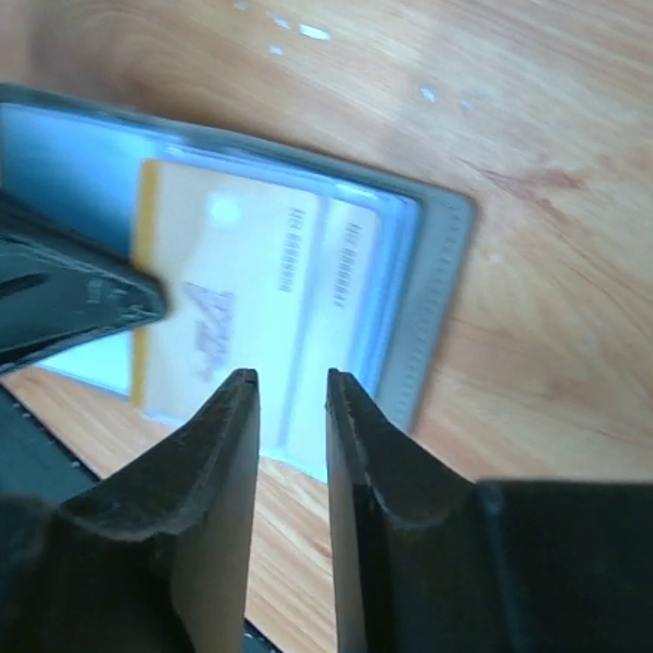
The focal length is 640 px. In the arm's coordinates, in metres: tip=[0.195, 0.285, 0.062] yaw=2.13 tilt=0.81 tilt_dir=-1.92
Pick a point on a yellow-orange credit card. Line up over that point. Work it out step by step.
Yellow-orange credit card: pixel (225, 229)
Going straight down, the gripper lands at: (347, 340)
Gap right in the picture ≈ -0.034 m
Gap up in the picture ≈ 0.030 m
Picture right, in the arm's axes = (cos(yaw), sin(yaw)) = (cos(2.13), sin(2.13)) = (-0.531, 0.848)
Picture up, in the arm's axes = (-sin(yaw), cos(yaw)) = (-0.848, -0.531)
Move = gap right × picture right + gap up × picture up = -0.034 × (-0.531, 0.848) + 0.030 × (-0.848, -0.531) = (-0.007, -0.045) m
New position = tip + move = (0.195, 0.285) + (-0.007, -0.045) = (0.188, 0.240) m
Distance to move = √((-0.007)² + (-0.045)²) = 0.046 m
Lined up already (within 0.02 m)? 0.046 ≥ 0.02, so no
